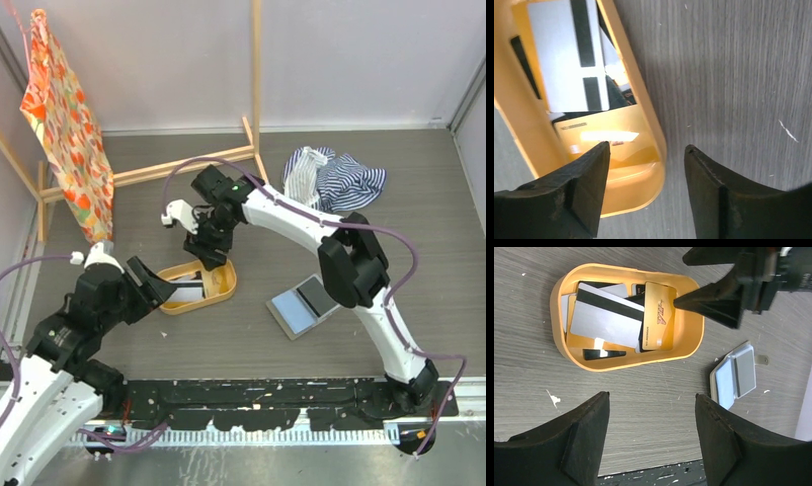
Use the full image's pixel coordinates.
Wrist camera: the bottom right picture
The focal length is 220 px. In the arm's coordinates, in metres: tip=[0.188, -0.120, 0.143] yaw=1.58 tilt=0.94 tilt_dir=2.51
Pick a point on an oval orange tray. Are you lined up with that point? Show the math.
Oval orange tray: at (694, 333)
Spot straight below the gripper: (579, 371)
Offset right in the image ≈ 0.153 m
Offset up in the image ≈ 0.042 m
Image right, in the arm's axes = (cos(yaw), sin(yaw)) = (cos(1.58), sin(1.58)) = (-0.009, 1.000)
Image up, in the arm's axes = (-sin(yaw), cos(yaw)) = (-1.000, -0.009)
Move = offset right × image right + offset up × image up = 0.153 × (-0.009, 1.000) + 0.042 × (-1.000, -0.009) = (-0.043, 0.153) m
Goal = tip + move = (0.188, -0.120) + (-0.043, 0.153) = (0.145, 0.033) m
Length of the move = √((-0.043)² + 0.153²) = 0.159 m
Lined up (within 0.02 m)? 0.159 ≥ 0.02, so no
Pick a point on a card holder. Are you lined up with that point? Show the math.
Card holder: at (734, 377)
Spot straight below the gripper: (579, 371)
Offset right in the image ≈ 0.295 m
Offset up in the image ≈ -0.042 m
Image right, in the arm's axes = (cos(yaw), sin(yaw)) = (cos(1.58), sin(1.58)) = (-0.009, 1.000)
Image up, in the arm's axes = (-sin(yaw), cos(yaw)) = (-1.000, -0.009)
Move = offset right × image right + offset up × image up = 0.295 × (-0.009, 1.000) + (-0.042) × (-1.000, -0.009) = (0.039, 0.295) m
Goal = tip + move = (0.188, -0.120) + (0.039, 0.295) = (0.227, 0.175) m
Length of the move = √(0.039² + 0.295²) = 0.298 m
Lined up (within 0.02 m)? 0.298 ≥ 0.02, so no
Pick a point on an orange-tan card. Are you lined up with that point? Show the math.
Orange-tan card: at (658, 317)
Spot straight below the gripper: (579, 371)
Offset right in the image ≈ 0.107 m
Offset up in the image ≈ 0.063 m
Image right, in the arm's axes = (cos(yaw), sin(yaw)) = (cos(1.58), sin(1.58)) = (-0.009, 1.000)
Image up, in the arm's axes = (-sin(yaw), cos(yaw)) = (-1.000, -0.009)
Move = offset right × image right + offset up × image up = 0.107 × (-0.009, 1.000) + 0.063 × (-1.000, -0.009) = (-0.064, 0.106) m
Goal = tip + move = (0.188, -0.120) + (-0.064, 0.106) = (0.124, -0.014) m
Length of the move = √((-0.064)² + 0.106²) = 0.124 m
Lined up (within 0.02 m)? 0.124 ≥ 0.02, so no
